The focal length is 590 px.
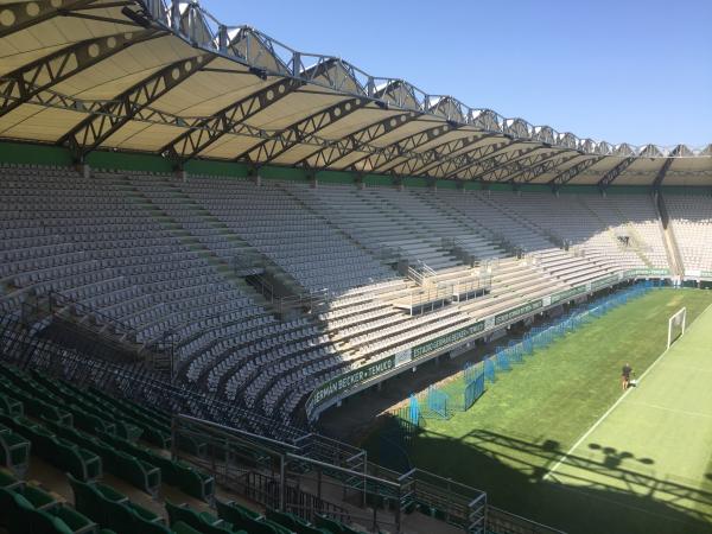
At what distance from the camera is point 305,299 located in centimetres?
2209

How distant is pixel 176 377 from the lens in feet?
46.8

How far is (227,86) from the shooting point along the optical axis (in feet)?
61.1

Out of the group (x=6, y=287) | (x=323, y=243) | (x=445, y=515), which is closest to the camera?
(x=445, y=515)

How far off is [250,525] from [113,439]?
2556mm

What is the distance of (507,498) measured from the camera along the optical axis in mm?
13578

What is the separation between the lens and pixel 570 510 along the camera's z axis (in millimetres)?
13148

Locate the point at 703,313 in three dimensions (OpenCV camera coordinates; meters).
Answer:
(21.85, 2.95, 37.06)

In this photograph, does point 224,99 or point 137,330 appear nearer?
point 137,330

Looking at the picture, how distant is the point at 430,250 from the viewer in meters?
33.2

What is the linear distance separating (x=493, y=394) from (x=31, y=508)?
1833cm

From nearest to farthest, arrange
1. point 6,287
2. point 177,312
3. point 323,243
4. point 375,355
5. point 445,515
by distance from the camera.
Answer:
point 445,515 → point 6,287 → point 177,312 → point 375,355 → point 323,243

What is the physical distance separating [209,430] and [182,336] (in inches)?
358

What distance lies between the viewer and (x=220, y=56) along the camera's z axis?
15.6 m

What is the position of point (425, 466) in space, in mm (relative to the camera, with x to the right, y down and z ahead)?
(1786, 5144, 15148)

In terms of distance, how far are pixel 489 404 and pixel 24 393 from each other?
15121 millimetres

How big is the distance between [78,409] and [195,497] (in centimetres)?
260

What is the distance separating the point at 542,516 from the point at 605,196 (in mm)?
52646

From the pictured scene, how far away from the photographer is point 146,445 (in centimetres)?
880

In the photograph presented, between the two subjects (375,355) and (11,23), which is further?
(375,355)

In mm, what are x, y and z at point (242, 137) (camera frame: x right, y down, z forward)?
(-4817, -5524, 25031)

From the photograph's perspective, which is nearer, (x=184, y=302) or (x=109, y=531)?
(x=109, y=531)

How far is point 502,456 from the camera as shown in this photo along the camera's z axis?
15.8m
